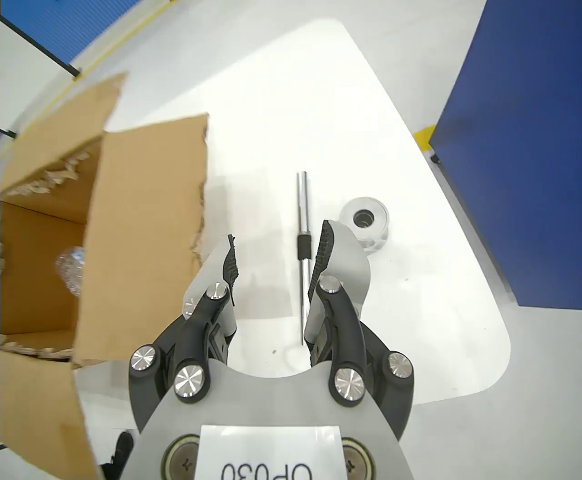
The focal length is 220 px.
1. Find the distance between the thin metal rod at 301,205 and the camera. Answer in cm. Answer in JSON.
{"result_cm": 30.3}
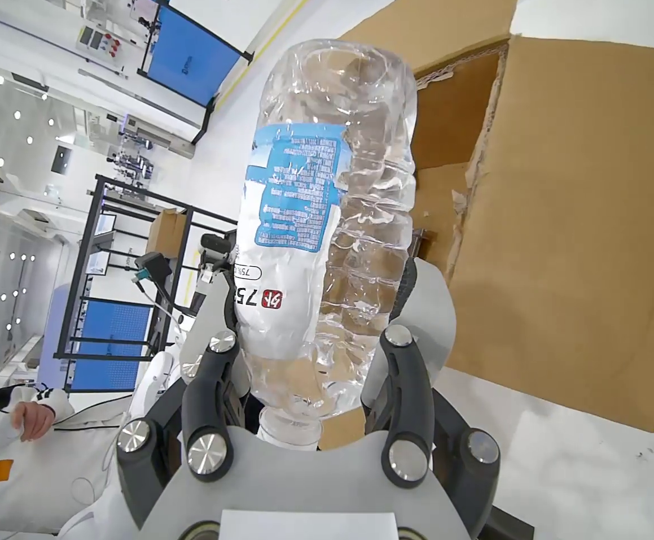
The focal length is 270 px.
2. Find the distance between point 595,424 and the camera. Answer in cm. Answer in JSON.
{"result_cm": 21.9}
